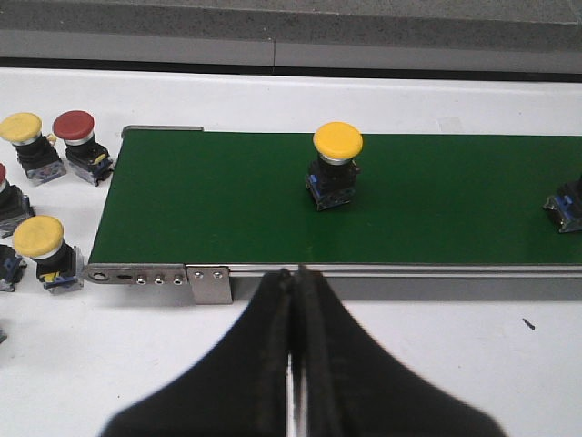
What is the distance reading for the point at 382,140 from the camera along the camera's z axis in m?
0.447

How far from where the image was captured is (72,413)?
34.9 centimetres

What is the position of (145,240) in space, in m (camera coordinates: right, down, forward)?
(-0.119, 0.035, 0.365)

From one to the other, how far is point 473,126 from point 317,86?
0.205 metres

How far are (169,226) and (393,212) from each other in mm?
194

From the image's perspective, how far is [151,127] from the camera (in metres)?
0.440

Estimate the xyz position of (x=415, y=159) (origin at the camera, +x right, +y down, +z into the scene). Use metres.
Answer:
(0.120, -0.038, 0.435)

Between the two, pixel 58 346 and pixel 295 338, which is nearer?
pixel 295 338

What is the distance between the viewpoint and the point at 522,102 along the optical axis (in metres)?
0.598

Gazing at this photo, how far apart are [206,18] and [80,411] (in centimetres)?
42.4

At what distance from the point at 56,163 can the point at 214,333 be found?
0.817 feet

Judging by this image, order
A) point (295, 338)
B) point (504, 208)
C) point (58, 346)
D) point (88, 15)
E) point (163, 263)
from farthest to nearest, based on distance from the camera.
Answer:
point (88, 15) → point (504, 208) → point (58, 346) → point (163, 263) → point (295, 338)

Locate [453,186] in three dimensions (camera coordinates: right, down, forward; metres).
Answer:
(0.150, -0.011, 0.416)

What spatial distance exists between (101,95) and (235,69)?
0.567ft

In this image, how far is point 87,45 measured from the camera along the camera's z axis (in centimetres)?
56.8

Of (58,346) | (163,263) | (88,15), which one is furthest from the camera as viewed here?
(88,15)

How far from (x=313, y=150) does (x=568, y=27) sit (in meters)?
0.367

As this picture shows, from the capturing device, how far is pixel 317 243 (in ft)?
1.220

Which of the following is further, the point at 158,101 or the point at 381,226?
the point at 158,101

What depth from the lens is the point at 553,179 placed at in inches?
16.79

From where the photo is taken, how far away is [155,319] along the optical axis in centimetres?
39.6

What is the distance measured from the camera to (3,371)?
1.195 feet
